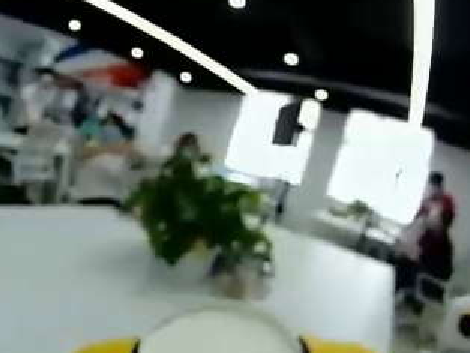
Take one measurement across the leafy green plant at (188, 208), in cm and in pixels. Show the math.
Physical size ≈ 32.6 cm
Edge pixels: (133, 213), (260, 203)
Size in pixels = √((260 − 133)² + (213 − 203)²) = 127 px
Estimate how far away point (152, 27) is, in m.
3.70
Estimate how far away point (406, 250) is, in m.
2.75
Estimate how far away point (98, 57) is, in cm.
498.2
